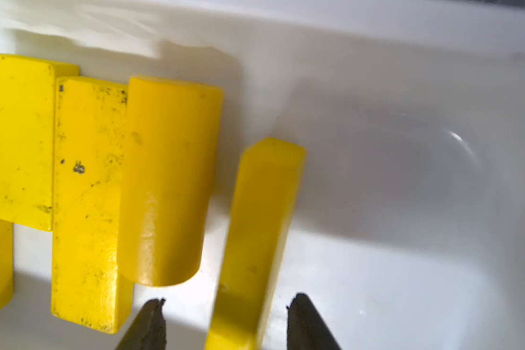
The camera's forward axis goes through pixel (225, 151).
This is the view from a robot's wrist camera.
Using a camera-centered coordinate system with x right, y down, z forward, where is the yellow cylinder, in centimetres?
[-1.4, -0.9, 9.1]
